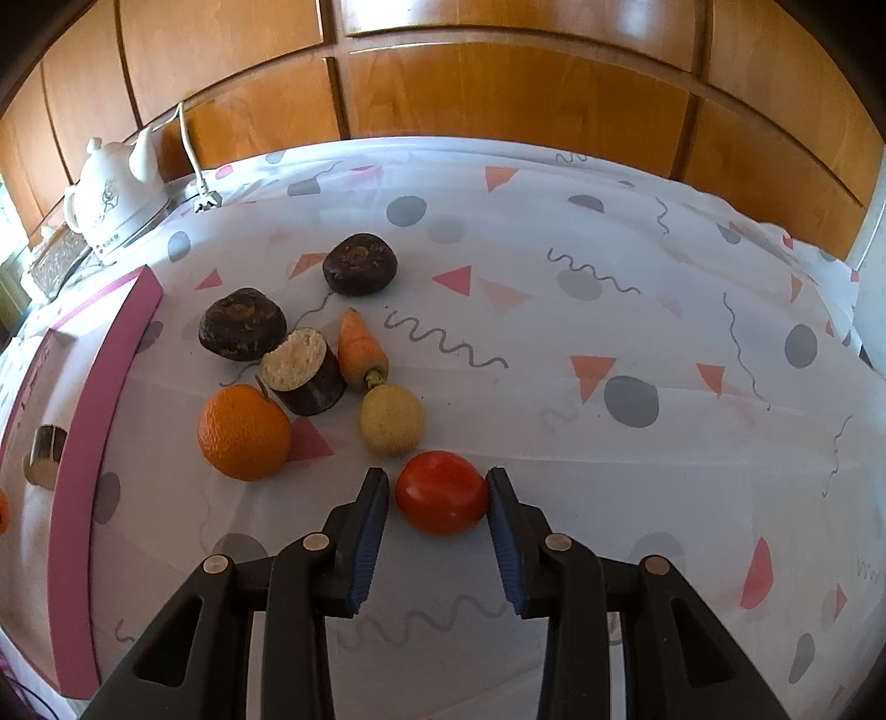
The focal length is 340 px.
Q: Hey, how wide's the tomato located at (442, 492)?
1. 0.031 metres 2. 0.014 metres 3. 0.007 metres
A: 1
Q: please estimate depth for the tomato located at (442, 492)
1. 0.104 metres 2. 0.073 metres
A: 1
